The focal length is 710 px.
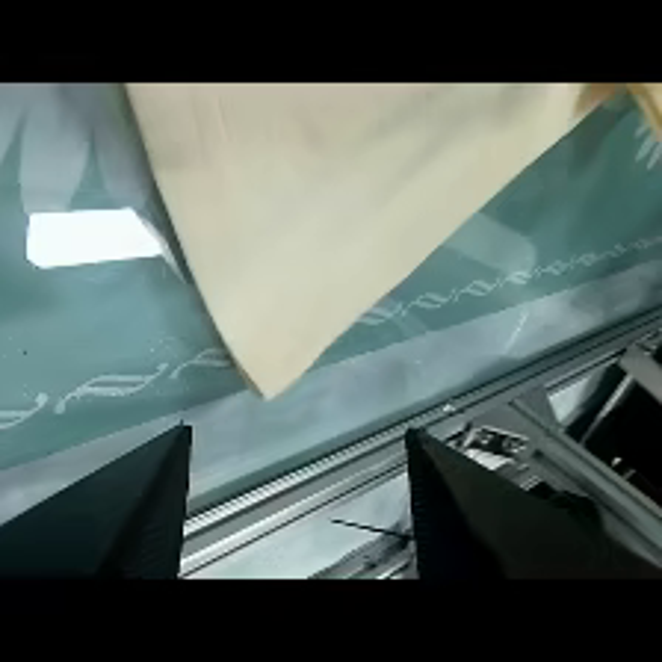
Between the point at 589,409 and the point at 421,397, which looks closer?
the point at 421,397

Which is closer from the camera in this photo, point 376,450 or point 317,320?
point 317,320

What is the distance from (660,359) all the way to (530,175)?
27.4 cm

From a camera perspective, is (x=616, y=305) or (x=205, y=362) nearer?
(x=205, y=362)

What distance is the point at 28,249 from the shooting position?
0.147 meters

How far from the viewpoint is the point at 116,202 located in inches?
6.09

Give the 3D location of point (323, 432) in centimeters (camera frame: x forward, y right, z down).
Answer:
(28.6, 0.6, 3.6)

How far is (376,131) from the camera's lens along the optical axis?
0.639ft

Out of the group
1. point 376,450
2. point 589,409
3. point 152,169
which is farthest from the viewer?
point 589,409

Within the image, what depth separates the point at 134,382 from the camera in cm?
19.3

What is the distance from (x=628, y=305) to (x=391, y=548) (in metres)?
0.225

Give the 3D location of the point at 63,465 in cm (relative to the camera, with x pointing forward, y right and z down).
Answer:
(19.5, -6.7, 3.4)

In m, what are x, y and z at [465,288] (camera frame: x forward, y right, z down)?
(0.293, 0.065, -0.022)

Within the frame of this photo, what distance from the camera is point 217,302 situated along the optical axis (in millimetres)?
193

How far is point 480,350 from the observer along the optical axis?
0.345m

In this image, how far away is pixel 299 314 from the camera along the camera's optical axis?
0.224m

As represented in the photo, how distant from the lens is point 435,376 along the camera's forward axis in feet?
1.077

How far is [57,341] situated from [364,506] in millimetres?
234

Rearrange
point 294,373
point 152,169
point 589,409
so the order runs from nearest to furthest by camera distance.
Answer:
point 152,169, point 294,373, point 589,409

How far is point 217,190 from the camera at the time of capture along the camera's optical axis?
0.554 feet

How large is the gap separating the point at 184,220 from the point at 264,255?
1.28 inches

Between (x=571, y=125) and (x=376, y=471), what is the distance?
0.168 m

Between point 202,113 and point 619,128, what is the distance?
22.0cm
